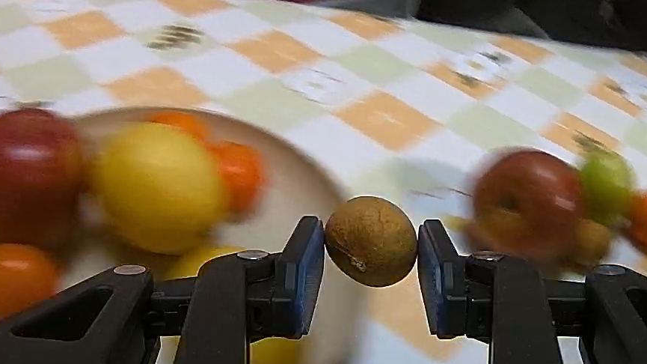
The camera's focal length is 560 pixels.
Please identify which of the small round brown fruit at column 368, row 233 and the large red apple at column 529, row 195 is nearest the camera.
The small round brown fruit

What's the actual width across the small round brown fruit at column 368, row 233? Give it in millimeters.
About 26 millimeters

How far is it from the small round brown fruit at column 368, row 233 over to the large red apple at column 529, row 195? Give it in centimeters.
About 14.6 centimeters

